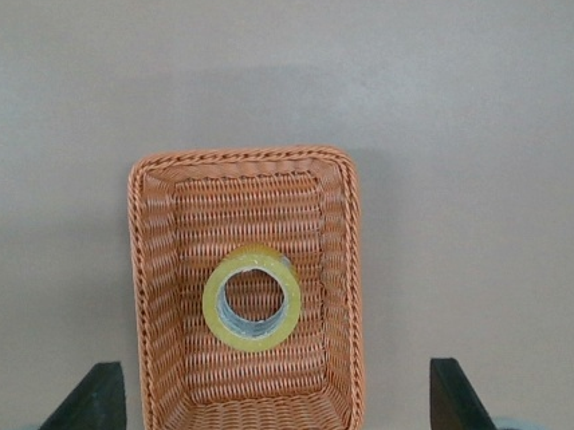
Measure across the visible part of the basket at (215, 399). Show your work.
Physical span ≈ 24.1 cm
Opposite edges: (137, 306), (359, 296)
Apparent span = √((359 - 137)² + (306 - 296)²) = 222 px
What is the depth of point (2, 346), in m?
0.610
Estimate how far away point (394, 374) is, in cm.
63.7
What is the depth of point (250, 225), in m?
0.612
